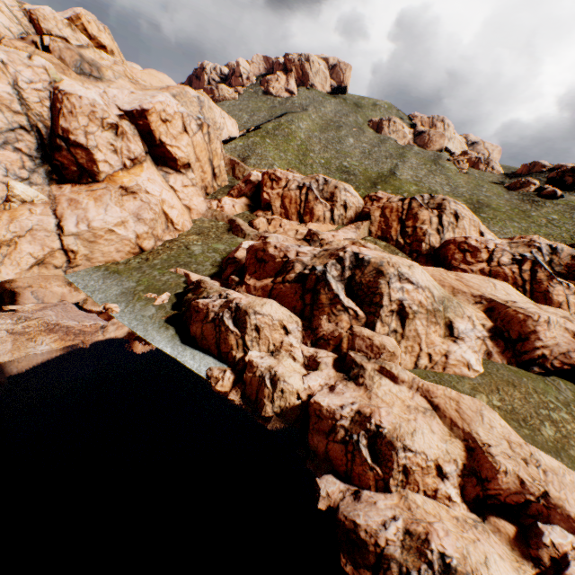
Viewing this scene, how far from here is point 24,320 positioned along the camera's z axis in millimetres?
18094

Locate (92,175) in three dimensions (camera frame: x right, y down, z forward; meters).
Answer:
(-23.73, -13.58, 34.91)

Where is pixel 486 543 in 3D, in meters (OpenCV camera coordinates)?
(8.26, 10.61, 11.93)

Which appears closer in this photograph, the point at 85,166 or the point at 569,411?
the point at 569,411

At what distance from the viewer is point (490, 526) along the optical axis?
13492 mm

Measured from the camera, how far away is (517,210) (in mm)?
58812

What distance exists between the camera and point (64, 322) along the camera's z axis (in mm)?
19750

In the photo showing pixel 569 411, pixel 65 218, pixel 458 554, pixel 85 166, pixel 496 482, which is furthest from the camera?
pixel 85 166

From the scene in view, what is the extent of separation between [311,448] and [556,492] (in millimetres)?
11391

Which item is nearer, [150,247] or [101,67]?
[150,247]

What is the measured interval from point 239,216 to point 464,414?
3849 centimetres

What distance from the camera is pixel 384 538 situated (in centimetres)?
1150

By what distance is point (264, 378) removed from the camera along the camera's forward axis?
18094 mm

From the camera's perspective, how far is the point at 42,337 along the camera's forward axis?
1861cm

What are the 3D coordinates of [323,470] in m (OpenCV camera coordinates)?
(1.92, 9.63, 15.15)

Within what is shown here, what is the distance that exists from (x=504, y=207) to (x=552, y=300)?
126 ft

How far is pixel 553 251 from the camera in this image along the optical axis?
1270 inches

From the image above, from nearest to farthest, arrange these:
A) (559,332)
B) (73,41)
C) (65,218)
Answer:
(559,332)
(65,218)
(73,41)

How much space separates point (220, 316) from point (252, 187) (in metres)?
34.9

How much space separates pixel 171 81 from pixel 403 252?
58.1 meters

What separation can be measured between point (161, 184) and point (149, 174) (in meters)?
1.82

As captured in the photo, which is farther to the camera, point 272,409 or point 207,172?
point 207,172

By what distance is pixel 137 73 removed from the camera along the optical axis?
175 feet
